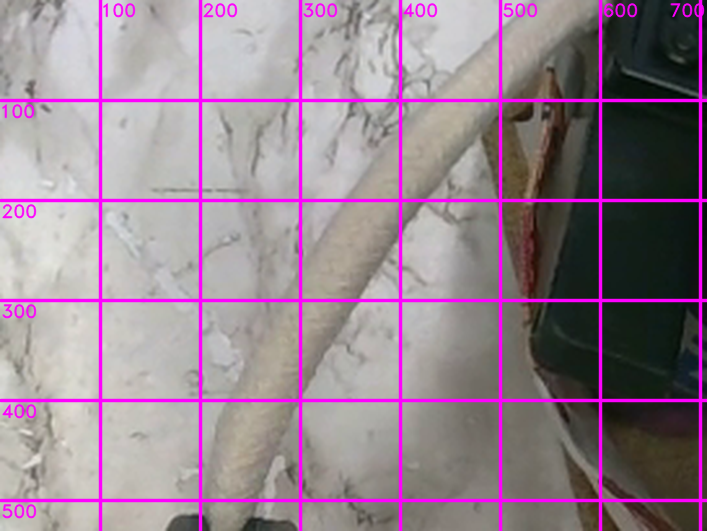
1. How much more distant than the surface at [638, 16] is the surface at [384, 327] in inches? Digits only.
5.9
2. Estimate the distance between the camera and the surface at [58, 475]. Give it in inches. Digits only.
12.3
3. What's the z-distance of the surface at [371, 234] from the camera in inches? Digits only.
5.8
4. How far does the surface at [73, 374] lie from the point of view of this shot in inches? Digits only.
12.8
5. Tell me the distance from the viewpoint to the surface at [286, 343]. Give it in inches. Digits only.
5.7
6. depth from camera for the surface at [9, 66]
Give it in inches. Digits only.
14.2
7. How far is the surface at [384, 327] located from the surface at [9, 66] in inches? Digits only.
6.3
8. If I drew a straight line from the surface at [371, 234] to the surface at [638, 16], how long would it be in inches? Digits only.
2.7
